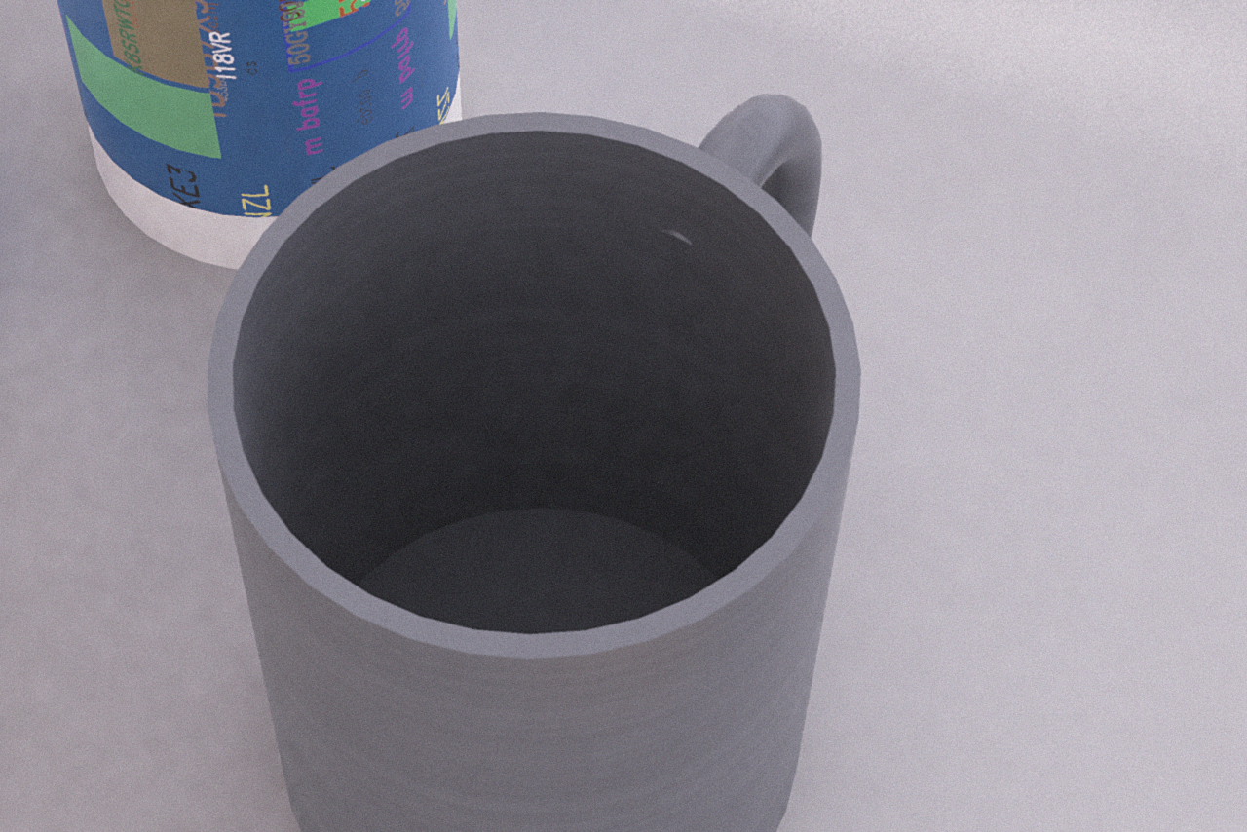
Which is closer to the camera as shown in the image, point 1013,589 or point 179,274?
point 1013,589

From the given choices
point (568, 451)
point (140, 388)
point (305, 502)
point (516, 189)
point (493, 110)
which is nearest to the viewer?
point (516, 189)

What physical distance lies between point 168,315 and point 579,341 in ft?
0.306

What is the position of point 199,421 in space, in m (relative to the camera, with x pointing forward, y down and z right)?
(0.423, 0.001, -0.068)

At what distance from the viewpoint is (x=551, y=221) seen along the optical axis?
348mm

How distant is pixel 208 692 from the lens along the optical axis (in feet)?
1.302

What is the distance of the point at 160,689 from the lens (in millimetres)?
397

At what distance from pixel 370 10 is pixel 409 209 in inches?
2.64

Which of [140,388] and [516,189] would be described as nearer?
[516,189]

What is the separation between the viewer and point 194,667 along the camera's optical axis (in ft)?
1.309

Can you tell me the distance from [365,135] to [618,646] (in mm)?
149

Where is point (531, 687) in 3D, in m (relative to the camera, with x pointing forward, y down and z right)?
(0.298, 0.031, -0.010)

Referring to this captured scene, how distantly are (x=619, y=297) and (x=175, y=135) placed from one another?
0.091m

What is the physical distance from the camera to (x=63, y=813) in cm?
38.6

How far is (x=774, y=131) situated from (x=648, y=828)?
0.093 metres

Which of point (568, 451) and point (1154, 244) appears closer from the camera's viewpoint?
point (568, 451)

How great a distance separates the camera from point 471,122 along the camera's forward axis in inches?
13.08

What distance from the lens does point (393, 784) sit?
330 millimetres

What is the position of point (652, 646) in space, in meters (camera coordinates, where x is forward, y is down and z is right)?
(0.295, 0.026, 0.003)

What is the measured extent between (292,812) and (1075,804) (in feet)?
0.379

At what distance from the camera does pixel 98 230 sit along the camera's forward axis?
0.443m

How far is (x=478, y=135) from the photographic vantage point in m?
0.331

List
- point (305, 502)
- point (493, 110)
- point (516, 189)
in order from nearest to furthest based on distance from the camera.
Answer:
point (516, 189) < point (305, 502) < point (493, 110)
